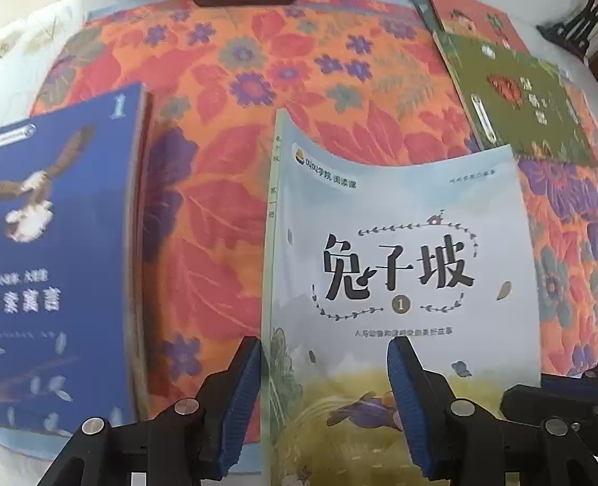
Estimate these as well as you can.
Ranking the surface at (424, 7) and the surface at (458, 136) by distance from the camera, which comes out farther?
surface at (424, 7)
Is the gap between the camera and the surface at (149, 168) smaller than 50 centimetres?
yep
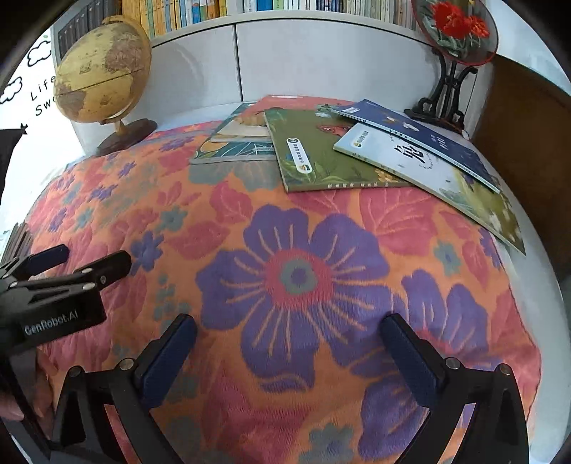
Ranking the surface at (424, 255) and the surface at (453, 119) by distance from the camera, which comes out farther?
surface at (453, 119)
Is the gap between the camera and the surface at (164, 273) smaller than 9 centimetres?
nope
